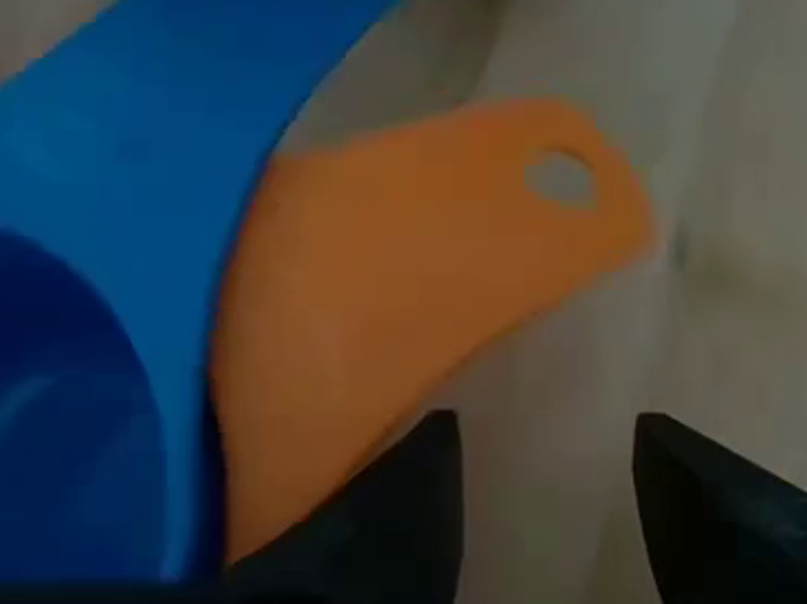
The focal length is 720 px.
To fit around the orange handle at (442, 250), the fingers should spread 0.037 m.
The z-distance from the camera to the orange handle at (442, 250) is 0.097 m.
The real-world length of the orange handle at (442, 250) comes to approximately 0.066 m.
